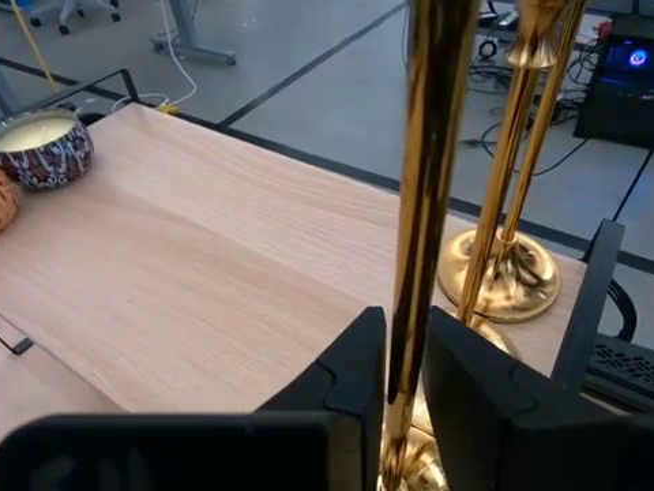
Point (123, 48) vs point (331, 240), which is nearer the lens?

point (331, 240)

Work out whether point (493, 405) or point (605, 250) is the more distant one.

point (605, 250)

Which one is closer up, point (146, 120) or point (232, 124)?

point (146, 120)

distance from camera to point (428, 469)? Use metres. A rough figure will do. Digits only.

0.17

Taking depth into account, what's the distance between point (123, 48) and point (146, 120)? Use metres. A rough figure will do. Digits only.

3.28

